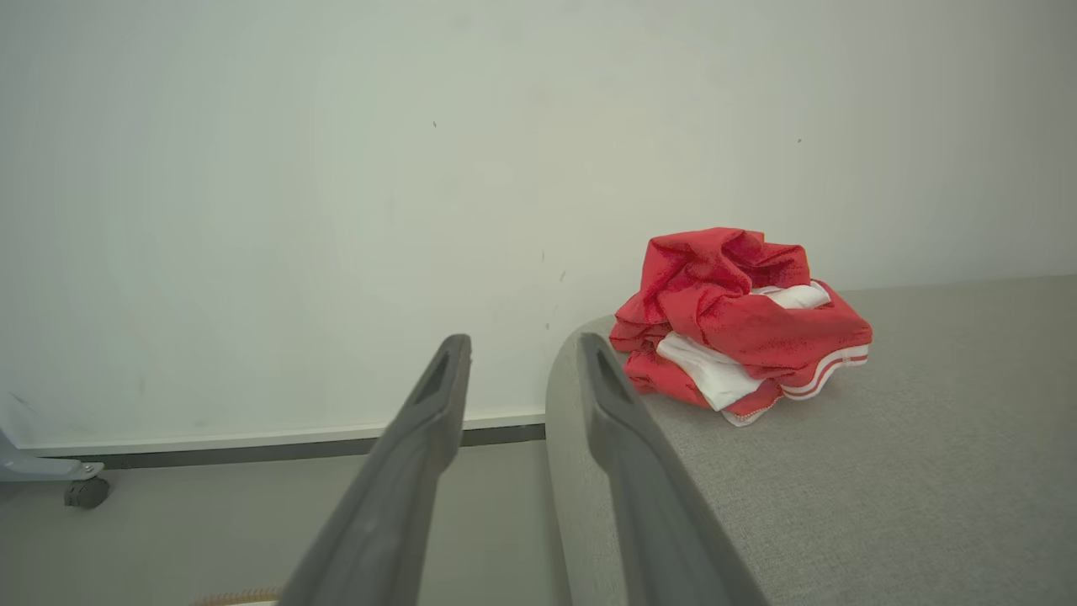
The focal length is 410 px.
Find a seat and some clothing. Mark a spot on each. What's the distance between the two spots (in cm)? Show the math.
Seat: at (884, 489), depth ≈ 26.2 cm
Clothing: at (732, 320), depth ≈ 30.7 cm
Gap in the image plane ≈ 14.0 cm
Depth gap = 30.7 - 26.2 = 4.5 cm
Straight-line distance = √(gap in the image plane² + depth gap²) = √(14.0² + 4.5²) = 14.7 cm
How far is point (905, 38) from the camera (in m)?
0.562
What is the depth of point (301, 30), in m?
0.522
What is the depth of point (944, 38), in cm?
56.0
